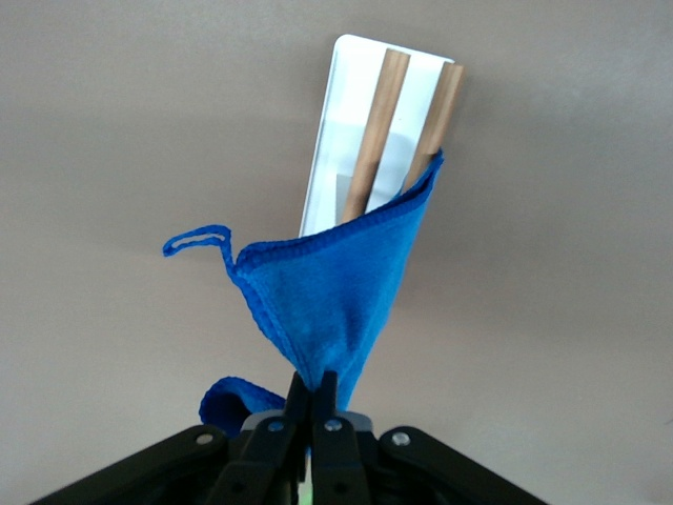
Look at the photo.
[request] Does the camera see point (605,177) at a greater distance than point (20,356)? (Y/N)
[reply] N
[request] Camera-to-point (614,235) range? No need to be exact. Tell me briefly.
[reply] Close to 43 cm.
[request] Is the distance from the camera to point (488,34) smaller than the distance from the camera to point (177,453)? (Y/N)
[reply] N
